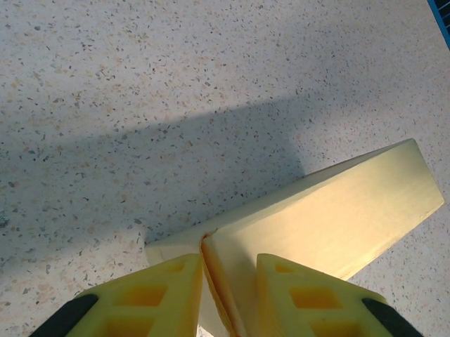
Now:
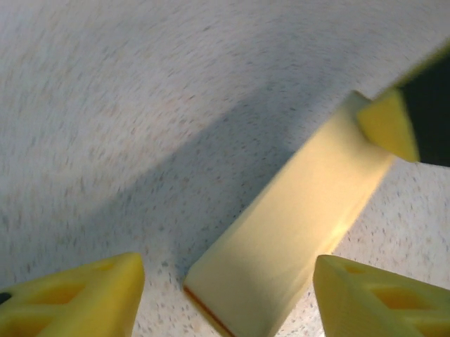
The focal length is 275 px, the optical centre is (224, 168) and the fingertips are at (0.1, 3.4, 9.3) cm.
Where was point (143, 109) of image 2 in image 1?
[173, 52]
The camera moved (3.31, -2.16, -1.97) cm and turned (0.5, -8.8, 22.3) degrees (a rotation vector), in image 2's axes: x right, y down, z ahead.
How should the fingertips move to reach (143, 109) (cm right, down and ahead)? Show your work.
Match in image 1: (173, 52)
Lens distortion: small
Without the rotation = (173, 52) rotated by (-0.5, 8.8, -22.3) degrees = (177, 77)
Shift in x = 177 - 143 = 34 px
Pixels from centre = 177 - 224 = -47 px
Depth = (focal length × move right - pixels from centre × move ahead) / shift = (275 × 3.31 - (-47) × (-1.97)) / 34 = (910.25 - 92.59) / 34 = 817.66 / 34 = 24.0 cm
Right of the camera = (x - centre x) × depth / focal length = (143 - 224) × 24.0 / 275 = -7.1 cm
Down from the camera = (y - centre y) × depth / focal length = (109 - 168) × 24.0 / 275 = -5.1 cm
From the fingertips = (right, down, depth) - fingertips = (-7.1, -5.1, 24.0) - (0.1, 3.4, 9.3) = (-7.2, -8.5, 14.7) cm
Would the fingertips close on that exact spot? no
